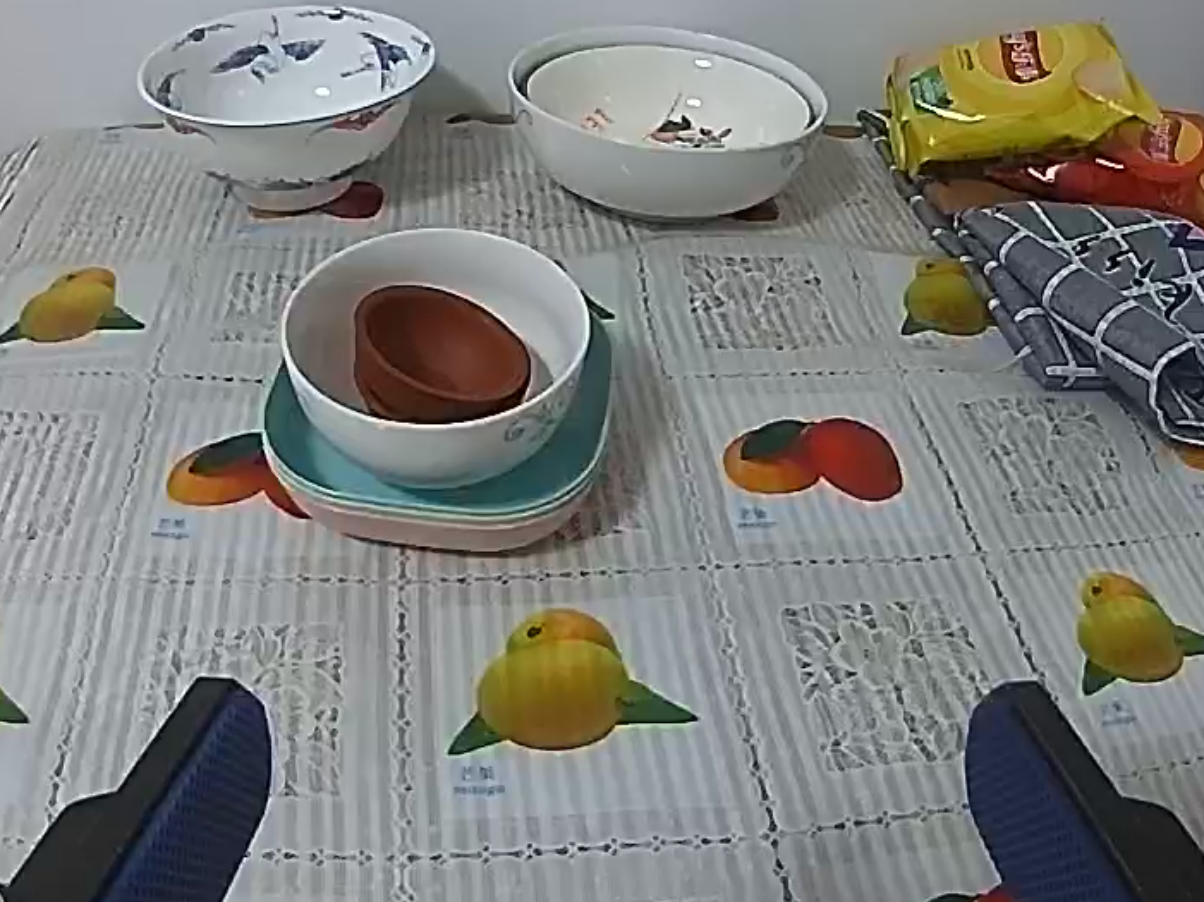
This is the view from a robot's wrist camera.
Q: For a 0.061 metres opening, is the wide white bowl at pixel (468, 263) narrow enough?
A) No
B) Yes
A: A
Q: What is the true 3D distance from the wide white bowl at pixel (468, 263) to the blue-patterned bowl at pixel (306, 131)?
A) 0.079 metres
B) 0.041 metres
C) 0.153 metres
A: C
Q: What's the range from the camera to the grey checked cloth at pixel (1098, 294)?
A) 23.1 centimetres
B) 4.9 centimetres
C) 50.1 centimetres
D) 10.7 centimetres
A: C
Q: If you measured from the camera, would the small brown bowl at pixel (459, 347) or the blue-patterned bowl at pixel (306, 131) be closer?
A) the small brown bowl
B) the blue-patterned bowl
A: A
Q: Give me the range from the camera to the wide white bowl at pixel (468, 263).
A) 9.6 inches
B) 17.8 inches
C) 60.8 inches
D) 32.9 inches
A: B
